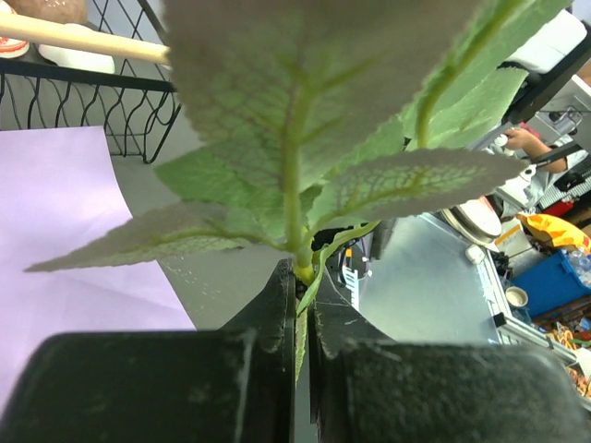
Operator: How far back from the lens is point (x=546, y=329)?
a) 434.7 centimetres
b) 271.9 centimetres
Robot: b
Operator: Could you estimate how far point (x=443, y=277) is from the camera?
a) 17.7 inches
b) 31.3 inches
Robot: b
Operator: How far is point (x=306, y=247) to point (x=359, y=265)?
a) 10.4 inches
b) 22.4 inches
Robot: b
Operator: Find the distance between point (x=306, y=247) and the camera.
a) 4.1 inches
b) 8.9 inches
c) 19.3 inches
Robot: a
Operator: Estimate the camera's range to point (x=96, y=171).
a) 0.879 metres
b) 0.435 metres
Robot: b
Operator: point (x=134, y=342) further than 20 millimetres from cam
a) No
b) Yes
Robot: b
